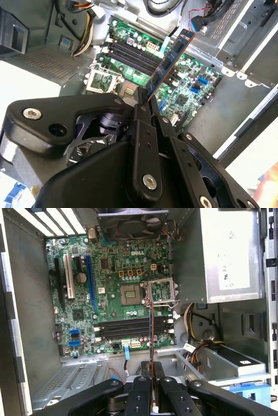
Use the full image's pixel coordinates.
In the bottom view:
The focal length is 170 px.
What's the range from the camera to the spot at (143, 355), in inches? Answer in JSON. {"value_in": 15.1}
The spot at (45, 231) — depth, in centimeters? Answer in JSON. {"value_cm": 31.3}
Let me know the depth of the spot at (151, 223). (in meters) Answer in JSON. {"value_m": 0.243}
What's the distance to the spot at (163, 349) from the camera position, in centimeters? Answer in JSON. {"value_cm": 38.1}
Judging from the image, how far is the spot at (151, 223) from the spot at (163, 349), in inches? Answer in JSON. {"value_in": 10.0}
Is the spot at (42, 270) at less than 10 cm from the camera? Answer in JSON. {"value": false}
